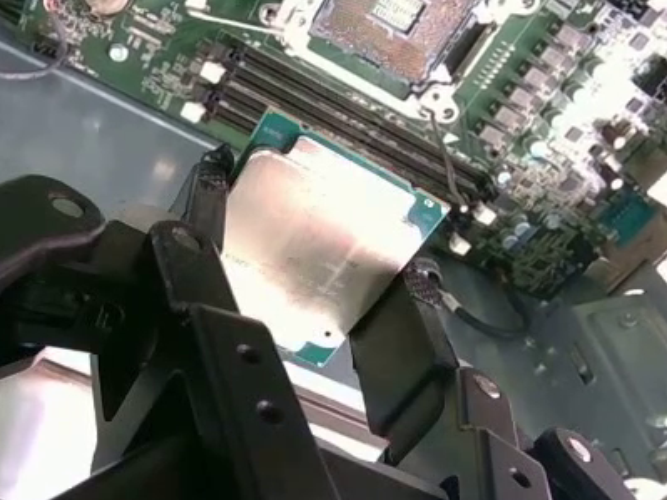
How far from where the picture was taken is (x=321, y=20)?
28.8 centimetres

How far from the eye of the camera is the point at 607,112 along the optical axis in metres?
0.324

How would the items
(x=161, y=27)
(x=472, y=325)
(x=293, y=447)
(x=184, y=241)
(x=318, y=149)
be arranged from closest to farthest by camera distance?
(x=293, y=447) → (x=184, y=241) → (x=318, y=149) → (x=161, y=27) → (x=472, y=325)

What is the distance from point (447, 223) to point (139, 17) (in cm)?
17.6

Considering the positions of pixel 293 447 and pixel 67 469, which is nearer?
pixel 293 447

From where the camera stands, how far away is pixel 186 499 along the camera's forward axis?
70 mm

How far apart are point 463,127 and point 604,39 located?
0.068 m

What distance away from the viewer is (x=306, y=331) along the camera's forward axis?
0.159m

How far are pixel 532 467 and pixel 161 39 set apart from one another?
0.251 metres

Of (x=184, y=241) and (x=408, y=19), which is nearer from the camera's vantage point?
(x=184, y=241)

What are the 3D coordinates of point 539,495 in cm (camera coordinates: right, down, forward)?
(2.9, 3.5, 9.6)

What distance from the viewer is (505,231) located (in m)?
0.354

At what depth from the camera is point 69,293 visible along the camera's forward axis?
0.101 metres

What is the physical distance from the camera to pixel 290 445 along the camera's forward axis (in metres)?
0.075

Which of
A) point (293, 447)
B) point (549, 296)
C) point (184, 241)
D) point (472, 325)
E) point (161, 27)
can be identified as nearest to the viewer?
point (293, 447)

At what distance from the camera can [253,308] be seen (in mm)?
151

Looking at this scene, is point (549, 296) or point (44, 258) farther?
point (549, 296)

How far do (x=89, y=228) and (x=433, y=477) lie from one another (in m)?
0.068

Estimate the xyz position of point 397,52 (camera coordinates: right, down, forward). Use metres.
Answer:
(0.027, -0.086, 0.299)

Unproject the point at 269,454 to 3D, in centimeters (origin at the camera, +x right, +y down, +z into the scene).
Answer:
(-0.7, 2.3, 7.2)

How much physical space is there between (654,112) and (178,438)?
31.0cm

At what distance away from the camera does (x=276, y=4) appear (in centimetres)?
28.7
